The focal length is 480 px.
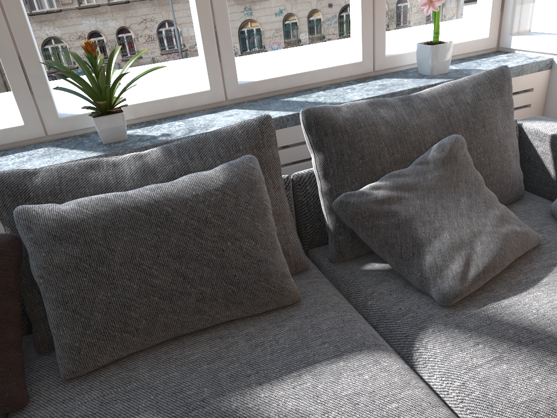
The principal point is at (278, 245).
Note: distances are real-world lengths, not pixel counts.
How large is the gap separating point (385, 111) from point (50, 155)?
43.9 inches

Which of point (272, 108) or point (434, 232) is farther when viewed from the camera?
point (272, 108)

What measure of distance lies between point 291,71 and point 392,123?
3213 centimetres

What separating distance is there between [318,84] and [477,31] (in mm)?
29467

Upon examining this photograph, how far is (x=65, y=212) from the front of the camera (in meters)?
1.19

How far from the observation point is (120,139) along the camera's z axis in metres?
1.66

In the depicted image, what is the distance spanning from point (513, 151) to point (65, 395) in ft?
5.29

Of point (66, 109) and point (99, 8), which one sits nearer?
point (66, 109)

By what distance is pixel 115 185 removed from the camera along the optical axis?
4.31ft

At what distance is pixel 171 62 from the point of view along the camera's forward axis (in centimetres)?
5054

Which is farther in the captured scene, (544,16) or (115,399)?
(544,16)

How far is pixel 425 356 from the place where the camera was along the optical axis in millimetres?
1178

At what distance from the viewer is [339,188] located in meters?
1.52

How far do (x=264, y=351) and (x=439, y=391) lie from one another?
1.39 feet

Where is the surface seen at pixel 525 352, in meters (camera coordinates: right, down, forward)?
(0.58, 0.25, 1.13)

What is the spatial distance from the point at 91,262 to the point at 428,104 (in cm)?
117

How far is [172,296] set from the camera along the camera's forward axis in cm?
123

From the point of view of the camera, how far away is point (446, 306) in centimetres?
129

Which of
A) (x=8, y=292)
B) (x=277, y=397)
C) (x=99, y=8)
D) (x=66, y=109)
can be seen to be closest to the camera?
(x=277, y=397)

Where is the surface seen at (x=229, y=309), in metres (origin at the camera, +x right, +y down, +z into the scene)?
(-0.13, 0.17, 1.28)

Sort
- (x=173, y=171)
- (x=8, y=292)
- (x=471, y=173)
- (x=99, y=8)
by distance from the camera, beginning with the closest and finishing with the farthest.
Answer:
(x=8, y=292) < (x=173, y=171) < (x=471, y=173) < (x=99, y=8)

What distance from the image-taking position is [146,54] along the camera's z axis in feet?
166

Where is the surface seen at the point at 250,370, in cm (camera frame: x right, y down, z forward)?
(-7, 30, 116)
